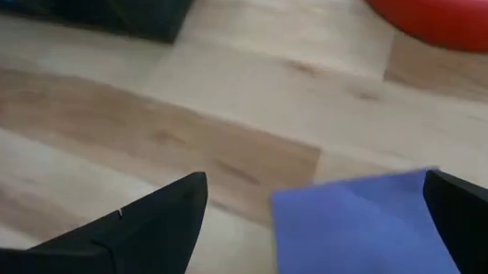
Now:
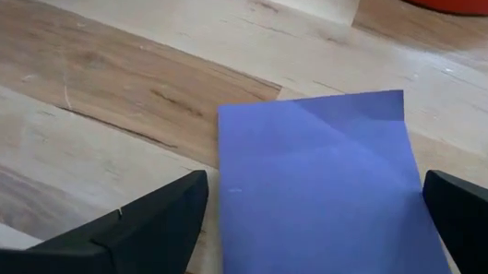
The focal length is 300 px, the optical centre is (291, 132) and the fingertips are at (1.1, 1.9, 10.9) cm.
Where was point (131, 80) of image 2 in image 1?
[197, 153]
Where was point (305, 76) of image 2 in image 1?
[344, 136]
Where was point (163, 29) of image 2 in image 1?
[218, 103]
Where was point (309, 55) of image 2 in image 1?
[346, 115]
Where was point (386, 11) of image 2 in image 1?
[416, 59]
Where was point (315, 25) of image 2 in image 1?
[349, 83]
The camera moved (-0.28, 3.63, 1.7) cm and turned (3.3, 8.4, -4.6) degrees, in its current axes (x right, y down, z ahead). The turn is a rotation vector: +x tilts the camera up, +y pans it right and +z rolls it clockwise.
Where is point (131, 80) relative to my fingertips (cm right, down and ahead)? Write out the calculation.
In image 1: (197, 153)
Lens distortion: small
Corrected for the turn = (197, 153) rotated by (-3.3, -8.4, 4.6) degrees = (143, 162)
Disparity in y = 162 - 80 = 82 px
Pixels from centre = 162 - 132 = 30 px
Depth = (focal length * move down - pixels from centre * move ahead) / disparity = (300 * 3.63 - 30 * 1.7) / 82 = (1089 - 51) / 82 = 1038 / 82 = 12.7 cm
Right of the camera = (x - centre x) * depth / focal length = (131 - 291) * 12.7 / 300 = -6.8 cm
Down from the camera = (y - centre y) * depth / focal length = (80 - 132) * 12.7 / 300 = -2.2 cm
From the fingertips = (right, down, depth) - fingertips = (-6.8, -2.2, 12.7) - (1.1, 1.9, 10.9) = (-7.9, -4.1, 1.8) cm
Between the fingers? no
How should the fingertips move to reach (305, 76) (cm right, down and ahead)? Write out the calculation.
In image 1: (344, 136)
Lens distortion: small
Corrected for the turn = (344, 136) rotated by (-3.3, -8.4, 4.6) degrees = (298, 156)
Disparity in y = 156 - 76 = 80 px
Pixels from centre = 156 - 132 = 24 px
Depth = (focal length * move down - pixels from centre * move ahead) / disparity = (300 * 3.63 - 24 * 1.7) / 80 = (1089 - 40.8) / 80 = 1048.2 / 80 = 13.1 cm
Right of the camera = (x - centre x) * depth / focal length = (305 - 291) * 13.1 / 300 = 0.6 cm
Down from the camera = (y - centre y) * depth / focal length = (76 - 132) * 13.1 / 300 = -2.4 cm
From the fingertips = (right, down, depth) - fingertips = (0.6, -2.4, 13.1) - (1.1, 1.9, 10.9) = (-0.5, -4.3, 2.2) cm
Between the fingers? no
